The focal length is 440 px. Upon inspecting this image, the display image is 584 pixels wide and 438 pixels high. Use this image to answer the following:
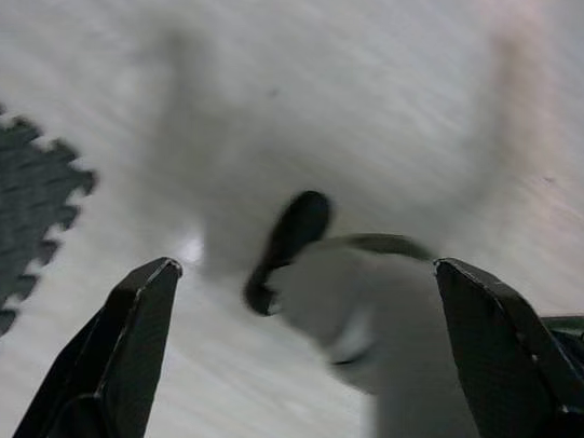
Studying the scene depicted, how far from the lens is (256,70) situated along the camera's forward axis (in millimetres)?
587

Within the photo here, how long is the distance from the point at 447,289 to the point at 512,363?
0.031 metres

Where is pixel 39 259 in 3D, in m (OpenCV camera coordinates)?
(-0.324, 0.052, 0.554)

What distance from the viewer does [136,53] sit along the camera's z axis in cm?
55.1

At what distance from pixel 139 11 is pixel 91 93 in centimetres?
12.2

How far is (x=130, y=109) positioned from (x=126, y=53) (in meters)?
0.071

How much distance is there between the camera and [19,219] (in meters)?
0.535

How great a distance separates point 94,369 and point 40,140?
1.846 feet

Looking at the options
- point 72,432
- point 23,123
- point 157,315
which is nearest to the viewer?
point 72,432

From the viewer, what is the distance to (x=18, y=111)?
0.532 meters

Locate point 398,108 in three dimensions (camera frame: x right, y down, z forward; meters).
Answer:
(0.155, -0.162, 0.642)

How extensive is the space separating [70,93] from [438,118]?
1.689 ft

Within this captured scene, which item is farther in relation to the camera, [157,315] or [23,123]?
[23,123]

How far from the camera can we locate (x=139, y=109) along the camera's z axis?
0.562 m

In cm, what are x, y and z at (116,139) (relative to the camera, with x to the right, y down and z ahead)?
(-22.9, -10.3, 56.1)

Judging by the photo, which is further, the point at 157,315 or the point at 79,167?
the point at 79,167

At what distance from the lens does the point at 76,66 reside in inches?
21.23

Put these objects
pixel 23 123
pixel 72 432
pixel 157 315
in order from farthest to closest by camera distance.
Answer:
pixel 23 123 > pixel 157 315 > pixel 72 432

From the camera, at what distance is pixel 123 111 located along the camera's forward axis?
55.8cm

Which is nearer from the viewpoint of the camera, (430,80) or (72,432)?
(72,432)

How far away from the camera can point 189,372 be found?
618 mm

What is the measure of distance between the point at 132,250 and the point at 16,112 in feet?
0.735

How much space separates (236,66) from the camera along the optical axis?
0.581m
